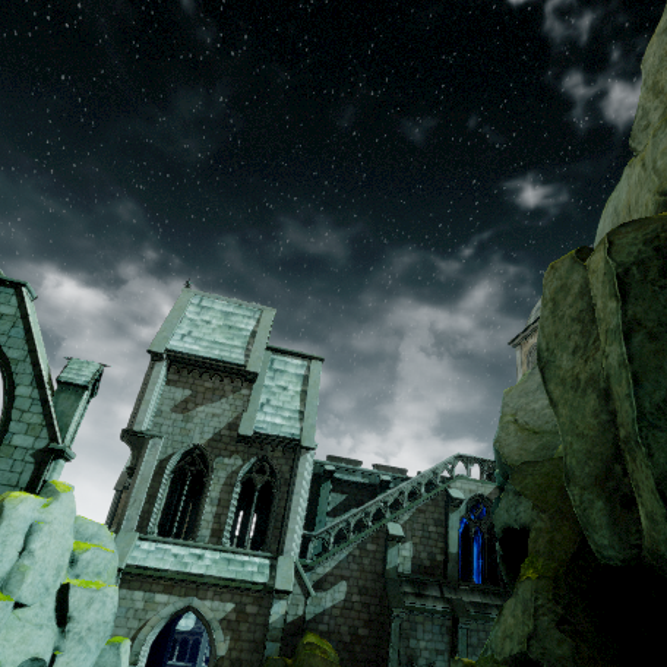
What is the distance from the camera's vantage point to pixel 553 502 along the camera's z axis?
29.0 feet

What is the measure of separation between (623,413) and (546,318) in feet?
10.1

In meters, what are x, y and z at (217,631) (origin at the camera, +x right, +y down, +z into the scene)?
(-4.64, 12.00, 18.11)

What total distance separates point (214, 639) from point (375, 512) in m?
10.4

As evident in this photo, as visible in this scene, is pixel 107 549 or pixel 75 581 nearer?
pixel 75 581

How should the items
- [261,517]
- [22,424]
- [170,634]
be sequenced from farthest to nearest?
1. [261,517]
2. [170,634]
3. [22,424]

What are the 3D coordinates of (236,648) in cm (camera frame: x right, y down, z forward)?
(-387, 1268, 1799)

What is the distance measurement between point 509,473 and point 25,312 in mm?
18198

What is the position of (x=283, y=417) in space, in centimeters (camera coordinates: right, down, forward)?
(-256, 446, 2402)

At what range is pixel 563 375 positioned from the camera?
7844 mm

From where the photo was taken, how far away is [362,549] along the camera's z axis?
22038mm

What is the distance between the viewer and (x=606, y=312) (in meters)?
6.53

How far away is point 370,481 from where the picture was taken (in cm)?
2604

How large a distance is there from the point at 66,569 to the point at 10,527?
8.75ft

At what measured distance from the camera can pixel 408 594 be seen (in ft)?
67.4

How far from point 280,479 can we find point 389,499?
19.0 feet

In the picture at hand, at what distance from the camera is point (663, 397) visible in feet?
17.8

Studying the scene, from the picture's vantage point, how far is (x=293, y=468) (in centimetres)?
2253

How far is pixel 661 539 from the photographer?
5059mm

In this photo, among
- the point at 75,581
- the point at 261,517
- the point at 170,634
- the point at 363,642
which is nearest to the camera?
the point at 75,581

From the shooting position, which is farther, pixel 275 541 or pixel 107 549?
pixel 275 541

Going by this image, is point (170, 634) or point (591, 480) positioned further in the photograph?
point (170, 634)

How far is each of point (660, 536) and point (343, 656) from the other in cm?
1918
